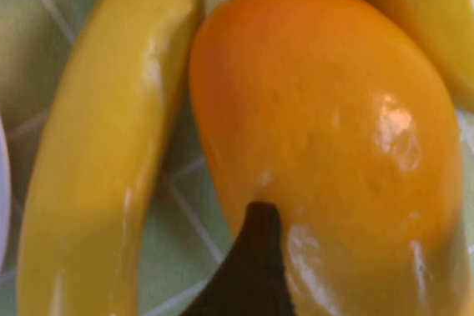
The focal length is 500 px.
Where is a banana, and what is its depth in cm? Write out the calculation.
Location: (120, 91)
Edge pixels: (49, 118), (167, 142)
Span in the image = sqrt((167 - 49)^2 + (142 - 118)^2) = 120 px
Actual span ≈ 3.1 cm
Depth = focal length * actual span / span in the image = 500 * 3.1 / 120 = 12.9 cm
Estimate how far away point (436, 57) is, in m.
0.131
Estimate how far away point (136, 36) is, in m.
0.129
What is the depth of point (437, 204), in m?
0.111
